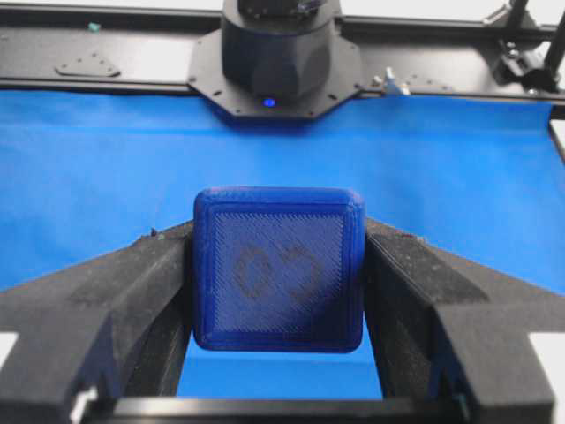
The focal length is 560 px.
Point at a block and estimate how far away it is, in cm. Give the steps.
Location: (278, 269)
Opposite edges: (194, 268), (361, 270)
Apparent span = sqrt((361 - 194)^2 + (270 - 268)^2) = 167 px
Physical span: about 3.9 cm
Distance = focal length * physical span / apparent span = 560 * 3.9 / 167 = 13.1 cm
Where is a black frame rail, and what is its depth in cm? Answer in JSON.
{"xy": [107, 53], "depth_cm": 70.1}
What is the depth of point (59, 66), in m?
0.675
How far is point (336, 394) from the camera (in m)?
0.421
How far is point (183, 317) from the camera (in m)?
0.145
